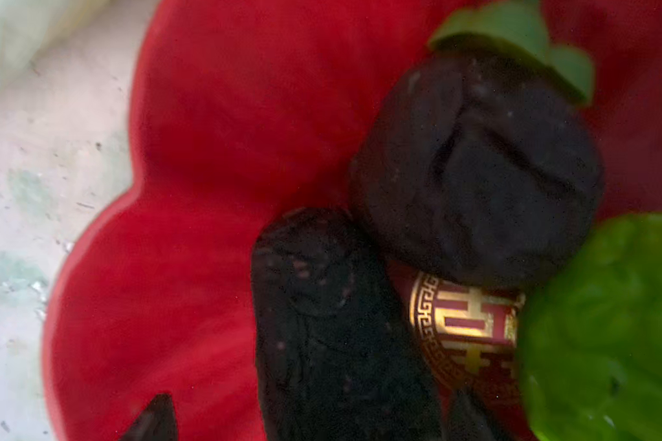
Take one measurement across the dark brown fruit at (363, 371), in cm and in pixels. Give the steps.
True size: about 4.2 cm
Opposite edges: (259, 384), (424, 364)
Apparent size = sqrt((424 - 259)^2 + (384 - 364)^2) = 166 px
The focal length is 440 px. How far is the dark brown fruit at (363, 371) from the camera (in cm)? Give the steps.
Depth = focal length * true size / apparent size = 440 * 4.2 / 166 = 11.1 cm
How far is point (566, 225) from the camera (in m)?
0.097
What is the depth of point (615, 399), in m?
0.093
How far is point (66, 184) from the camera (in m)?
0.161
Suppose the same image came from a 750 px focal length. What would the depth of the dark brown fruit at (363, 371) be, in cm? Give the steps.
Depth = focal length * true size / apparent size = 750 * 4.2 / 166 = 19.0 cm
